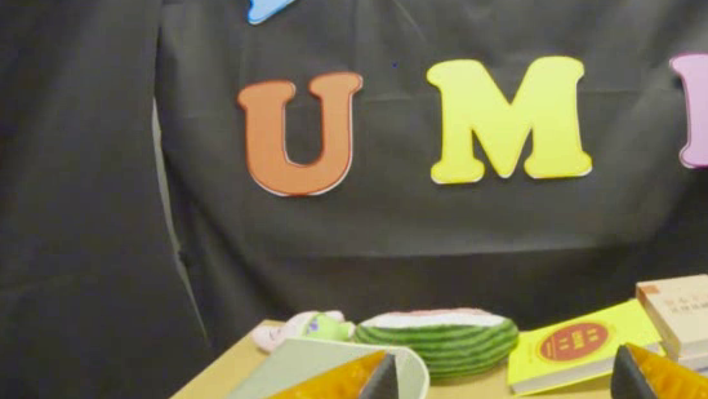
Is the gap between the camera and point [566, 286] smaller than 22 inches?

nope

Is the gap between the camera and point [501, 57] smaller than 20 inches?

nope

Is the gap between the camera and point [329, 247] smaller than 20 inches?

nope

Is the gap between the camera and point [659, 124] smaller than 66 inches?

yep

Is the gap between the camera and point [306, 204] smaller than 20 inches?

nope

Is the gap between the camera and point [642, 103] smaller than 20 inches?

nope

